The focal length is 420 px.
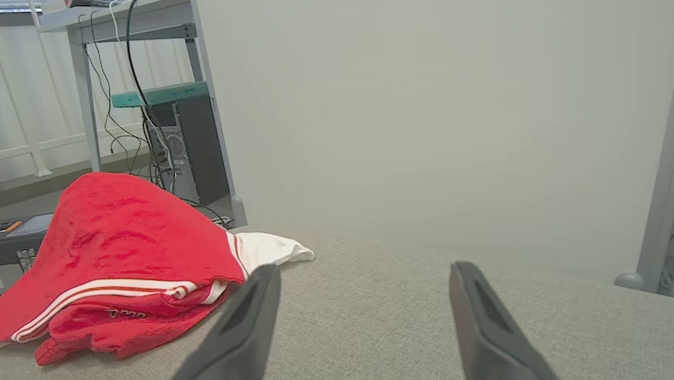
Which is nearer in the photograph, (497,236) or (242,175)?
(497,236)

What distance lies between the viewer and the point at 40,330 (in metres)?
0.366

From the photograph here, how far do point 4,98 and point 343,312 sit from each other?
8.543ft

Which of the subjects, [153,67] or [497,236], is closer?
[497,236]

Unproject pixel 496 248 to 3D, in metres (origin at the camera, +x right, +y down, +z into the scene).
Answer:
(0.282, 0.103, 0.732)

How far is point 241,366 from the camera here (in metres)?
0.078

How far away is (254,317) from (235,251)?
1.209 feet

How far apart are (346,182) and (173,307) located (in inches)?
23.10

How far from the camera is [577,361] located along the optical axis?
0.914 feet

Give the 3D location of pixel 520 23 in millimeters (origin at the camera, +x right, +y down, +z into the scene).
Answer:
(264, -239, 605)

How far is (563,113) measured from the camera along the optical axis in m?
0.603

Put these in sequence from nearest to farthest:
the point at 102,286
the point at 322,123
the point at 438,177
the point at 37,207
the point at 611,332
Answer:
the point at 611,332 → the point at 102,286 → the point at 438,177 → the point at 322,123 → the point at 37,207

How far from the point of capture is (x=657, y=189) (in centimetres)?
55.6

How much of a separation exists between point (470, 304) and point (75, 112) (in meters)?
2.925

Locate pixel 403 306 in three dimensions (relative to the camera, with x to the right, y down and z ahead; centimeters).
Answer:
(5.8, 10.2, 36.5)

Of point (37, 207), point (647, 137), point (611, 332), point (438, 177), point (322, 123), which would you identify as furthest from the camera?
point (37, 207)

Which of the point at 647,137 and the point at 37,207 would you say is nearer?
the point at 647,137

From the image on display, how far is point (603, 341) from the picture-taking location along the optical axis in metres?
0.298

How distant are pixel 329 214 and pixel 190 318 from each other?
2.053 feet

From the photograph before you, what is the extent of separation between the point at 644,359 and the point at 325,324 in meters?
0.233

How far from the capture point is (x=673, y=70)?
50.9 centimetres

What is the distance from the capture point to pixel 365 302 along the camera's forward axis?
0.376 meters

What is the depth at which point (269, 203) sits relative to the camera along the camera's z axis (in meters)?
1.113
